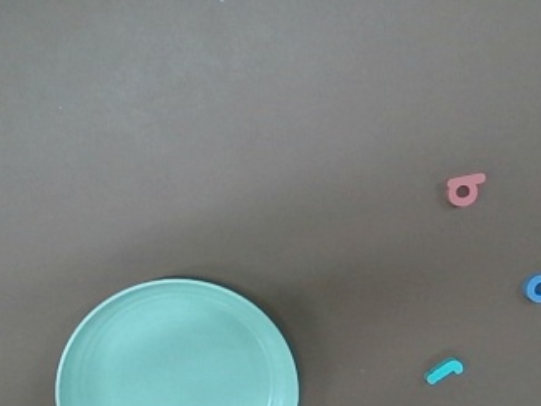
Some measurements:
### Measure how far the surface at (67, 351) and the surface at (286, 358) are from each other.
17.6 cm

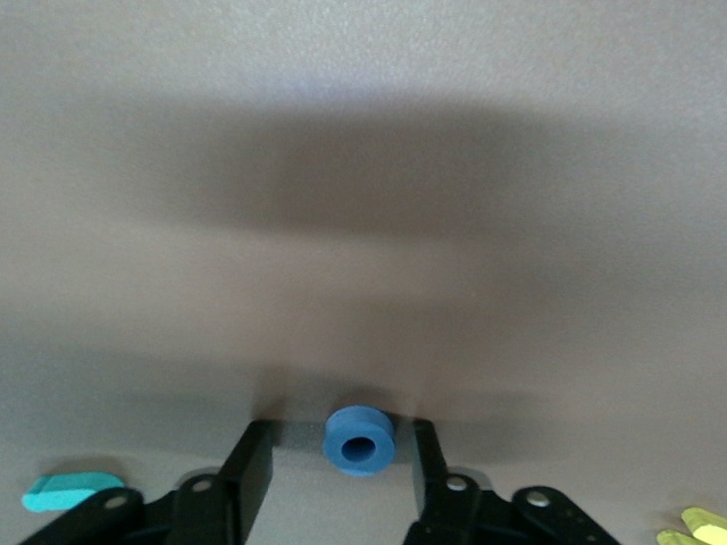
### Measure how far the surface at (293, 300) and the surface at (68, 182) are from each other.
6.9 cm

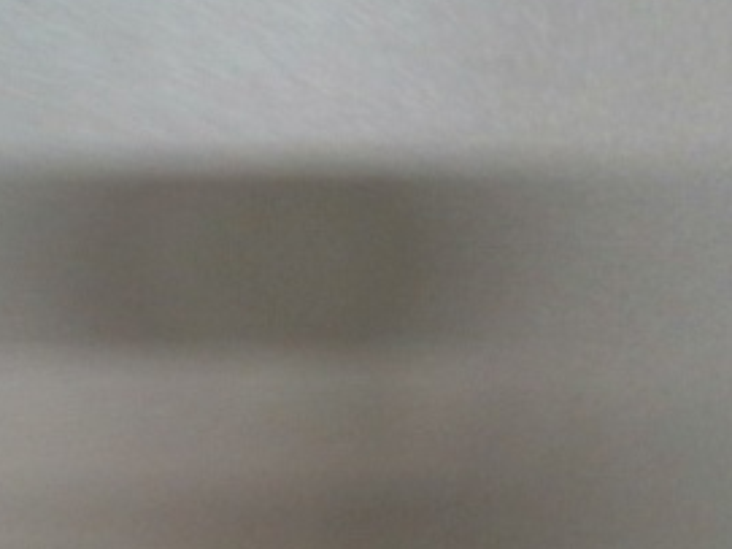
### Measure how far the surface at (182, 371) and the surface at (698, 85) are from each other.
9.4 cm

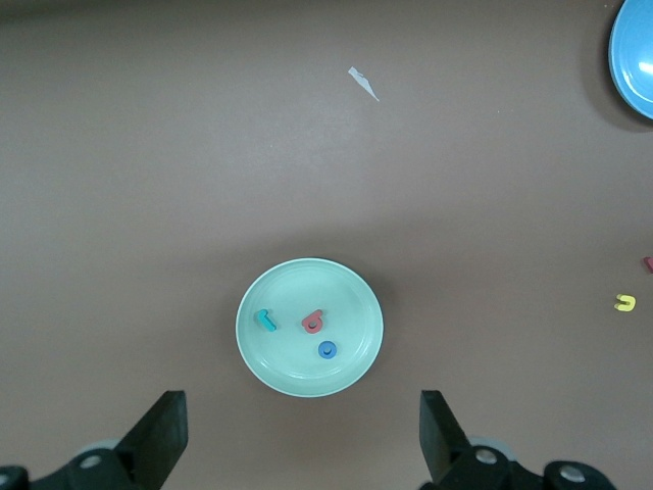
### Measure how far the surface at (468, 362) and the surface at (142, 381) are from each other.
47.2 cm

